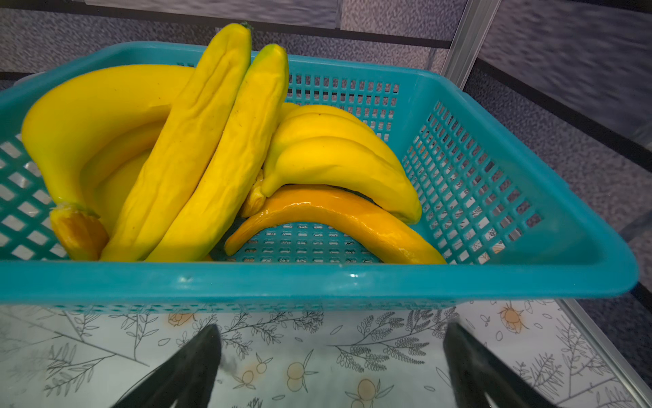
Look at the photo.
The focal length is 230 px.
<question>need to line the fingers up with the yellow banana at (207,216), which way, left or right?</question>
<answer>Hmm, left.</answer>
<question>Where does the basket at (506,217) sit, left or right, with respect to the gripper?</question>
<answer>Confirmed: right.</answer>
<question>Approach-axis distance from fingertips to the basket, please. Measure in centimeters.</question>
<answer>7.8 cm.</answer>
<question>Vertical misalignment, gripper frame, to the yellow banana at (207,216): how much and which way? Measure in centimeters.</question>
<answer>A correction of 1.0 cm up.</answer>
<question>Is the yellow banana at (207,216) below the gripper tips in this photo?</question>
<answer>No.</answer>
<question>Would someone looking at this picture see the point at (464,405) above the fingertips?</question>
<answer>No.</answer>
